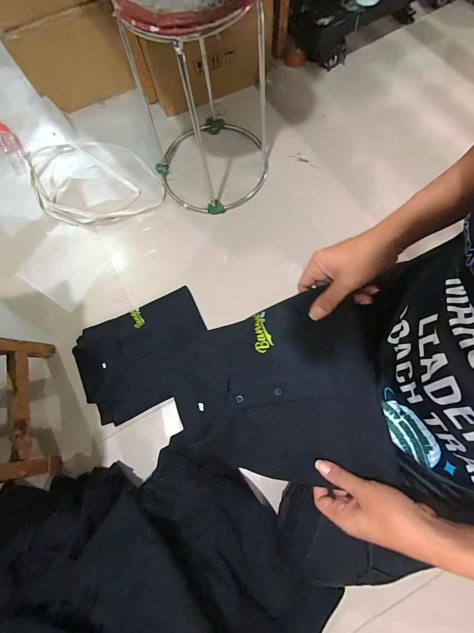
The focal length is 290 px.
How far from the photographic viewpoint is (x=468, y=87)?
3.318ft

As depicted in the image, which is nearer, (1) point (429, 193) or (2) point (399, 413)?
(1) point (429, 193)

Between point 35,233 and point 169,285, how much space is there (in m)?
0.470

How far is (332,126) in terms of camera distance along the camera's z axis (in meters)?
1.010

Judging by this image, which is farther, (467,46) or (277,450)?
(467,46)

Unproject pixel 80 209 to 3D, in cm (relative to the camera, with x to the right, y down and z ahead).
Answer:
(-49.2, -33.6, 90.0)

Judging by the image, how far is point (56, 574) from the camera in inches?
22.53

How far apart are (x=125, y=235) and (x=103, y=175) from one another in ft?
0.781

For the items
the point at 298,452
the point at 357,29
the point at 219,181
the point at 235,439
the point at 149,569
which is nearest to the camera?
the point at 298,452

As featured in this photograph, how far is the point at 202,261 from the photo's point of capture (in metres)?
0.844

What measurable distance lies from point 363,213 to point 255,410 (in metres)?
0.703

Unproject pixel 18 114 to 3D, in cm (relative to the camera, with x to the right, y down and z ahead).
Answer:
(-74.4, -68.9, 97.5)

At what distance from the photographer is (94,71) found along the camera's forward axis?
0.982 metres

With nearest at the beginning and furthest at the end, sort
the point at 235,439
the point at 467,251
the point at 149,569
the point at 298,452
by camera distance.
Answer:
the point at 467,251, the point at 298,452, the point at 235,439, the point at 149,569

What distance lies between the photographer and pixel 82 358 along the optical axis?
760mm

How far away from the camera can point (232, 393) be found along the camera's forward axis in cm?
47.8

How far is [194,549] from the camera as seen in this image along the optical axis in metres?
0.564

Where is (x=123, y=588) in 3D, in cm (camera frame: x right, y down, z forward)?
(-21.7, 52.0, 54.6)

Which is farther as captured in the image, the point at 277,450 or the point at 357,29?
the point at 357,29

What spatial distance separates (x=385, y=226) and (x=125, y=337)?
66.7cm

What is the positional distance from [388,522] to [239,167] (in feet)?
2.995

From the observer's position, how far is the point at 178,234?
0.876 m

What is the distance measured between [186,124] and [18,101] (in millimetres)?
579
